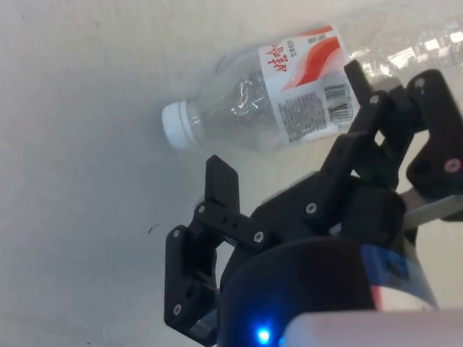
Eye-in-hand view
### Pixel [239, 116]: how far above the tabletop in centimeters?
It's 4.9 centimeters up.

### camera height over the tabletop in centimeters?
The camera is at 28.4 centimeters.

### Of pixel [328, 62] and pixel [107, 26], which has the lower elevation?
It's pixel [107, 26].

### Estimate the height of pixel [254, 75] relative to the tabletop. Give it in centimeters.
Its height is 4.3 centimeters.

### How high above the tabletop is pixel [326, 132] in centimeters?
Its height is 5.4 centimeters.

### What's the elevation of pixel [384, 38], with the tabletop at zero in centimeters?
It's 4.7 centimeters up.

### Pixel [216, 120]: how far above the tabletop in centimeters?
Its height is 4.2 centimeters.

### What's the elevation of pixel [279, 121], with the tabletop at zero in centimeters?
Its height is 5.9 centimeters.

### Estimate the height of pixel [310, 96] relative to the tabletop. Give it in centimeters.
It's 5.9 centimeters up.

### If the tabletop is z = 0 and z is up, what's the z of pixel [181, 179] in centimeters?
Its height is 0.0 centimeters.

